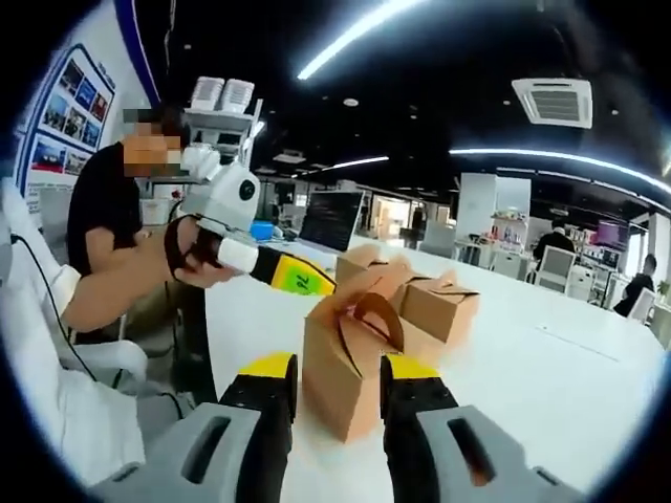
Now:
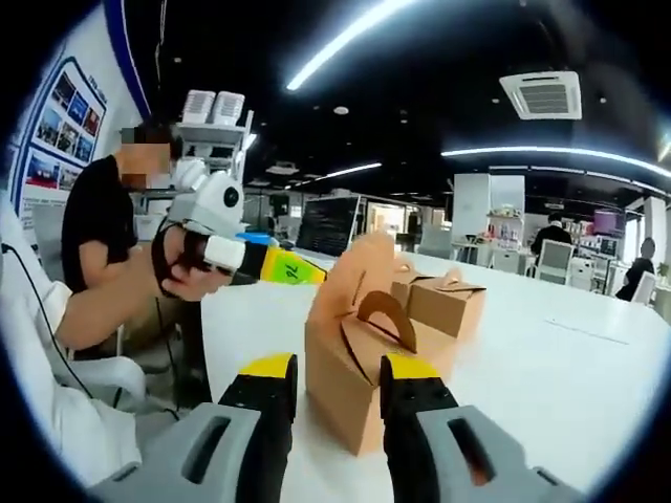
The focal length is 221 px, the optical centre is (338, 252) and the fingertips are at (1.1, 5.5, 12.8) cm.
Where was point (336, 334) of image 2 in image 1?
[333, 331]
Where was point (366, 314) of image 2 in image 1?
[362, 313]
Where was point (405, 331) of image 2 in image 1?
[395, 332]
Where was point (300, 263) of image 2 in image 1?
[310, 273]
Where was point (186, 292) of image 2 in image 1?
[197, 281]
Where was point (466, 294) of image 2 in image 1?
[458, 298]
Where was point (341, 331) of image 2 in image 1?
[338, 328]
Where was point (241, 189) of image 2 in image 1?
[257, 182]
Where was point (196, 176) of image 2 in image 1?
[210, 168]
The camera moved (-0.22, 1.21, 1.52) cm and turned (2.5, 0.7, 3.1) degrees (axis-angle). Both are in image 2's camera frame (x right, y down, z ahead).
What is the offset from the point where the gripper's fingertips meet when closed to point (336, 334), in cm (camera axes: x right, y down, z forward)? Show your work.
Same point in image 1: (333, 331)
Lens distortion: small
Without the rotation = (333, 331) rotated by (-2.5, -0.7, -3.1) degrees = (335, 342)
Parallax in y = 342 - 334 = 8 px, too small to triangulate
Estimated depth ≈ 16.2 cm
Right of the camera ≈ -0.2 cm
Down from the camera ≈ 6.3 cm
From the fingertips = (right, down, depth) - fingertips = (-0.2, 6.3, 16.2) - (1.1, 5.5, 12.8) = (-1.3, 0.8, 3.4) cm
Between the fingers? no
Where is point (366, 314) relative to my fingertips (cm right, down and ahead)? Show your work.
Same point in image 1: (362, 313)
Lens distortion: small
Without the rotation = (362, 313) rotated by (-2.5, -0.7, -3.1) degrees = (363, 322)
Parallax in y = 322 - 314 = 8 px, too small to triangulate
Estimated depth ≈ 17.8 cm
Right of the camera ≈ 2.4 cm
Down from the camera ≈ 5.2 cm
From the fingertips = (right, down, depth) - fingertips = (2.4, 5.2, 17.8) - (1.1, 5.5, 12.8) = (1.3, -0.3, 5.0) cm
Between the fingers? no
